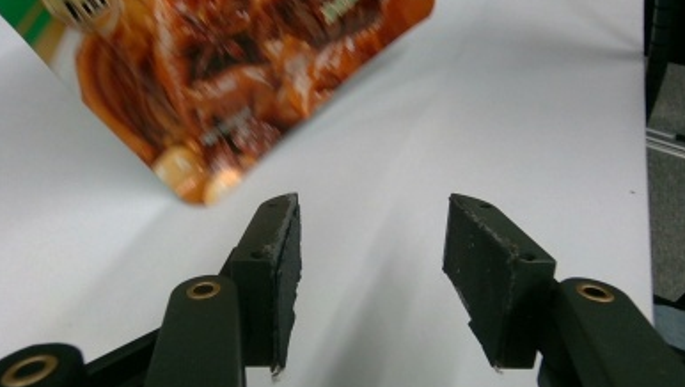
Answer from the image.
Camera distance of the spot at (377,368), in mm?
136 mm
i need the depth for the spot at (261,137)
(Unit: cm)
18.9 cm
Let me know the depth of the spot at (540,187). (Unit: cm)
18.8 cm
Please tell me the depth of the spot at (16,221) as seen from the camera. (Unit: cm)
16.7 cm
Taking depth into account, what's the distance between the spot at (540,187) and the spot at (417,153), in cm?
6.1 cm
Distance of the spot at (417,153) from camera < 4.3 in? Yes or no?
no
